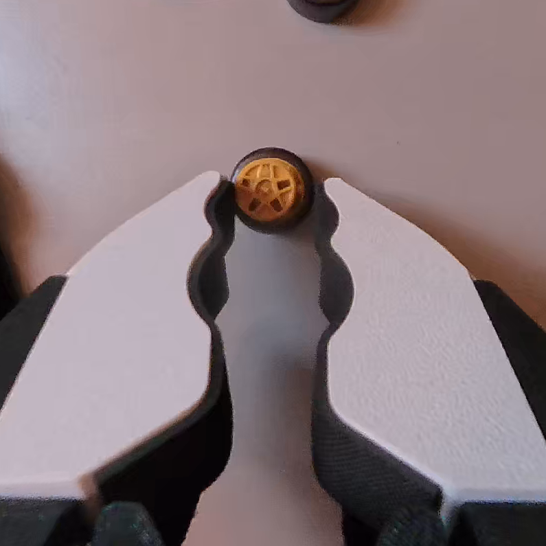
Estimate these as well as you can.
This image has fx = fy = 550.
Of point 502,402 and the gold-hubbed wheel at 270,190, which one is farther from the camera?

the gold-hubbed wheel at 270,190

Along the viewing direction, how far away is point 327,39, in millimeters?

155 mm

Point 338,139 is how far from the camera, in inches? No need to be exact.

6 in

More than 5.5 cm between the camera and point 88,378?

yep

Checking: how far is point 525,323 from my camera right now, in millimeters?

86 mm

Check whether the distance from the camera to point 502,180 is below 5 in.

nope

